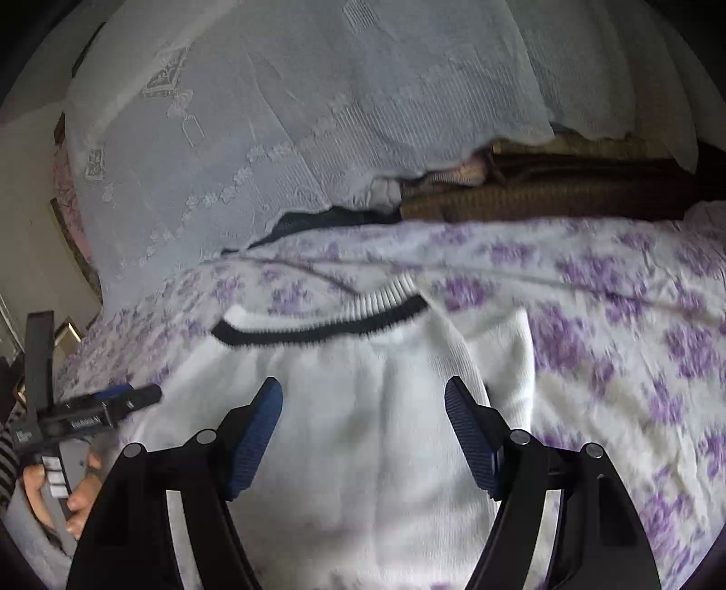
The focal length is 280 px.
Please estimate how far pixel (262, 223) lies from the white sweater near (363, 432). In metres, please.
~0.566 m

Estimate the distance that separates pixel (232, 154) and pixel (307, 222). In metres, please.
~0.243 m

